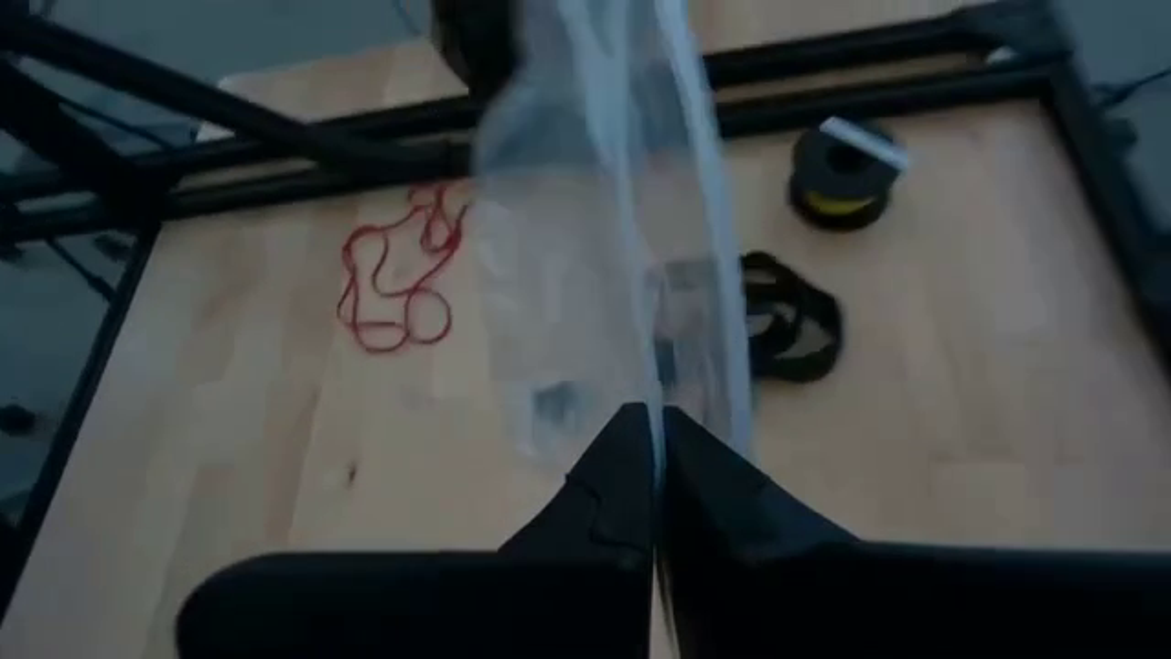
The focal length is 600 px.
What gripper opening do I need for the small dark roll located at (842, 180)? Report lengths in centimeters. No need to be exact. 7 cm
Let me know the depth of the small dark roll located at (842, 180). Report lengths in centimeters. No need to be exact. 38 cm
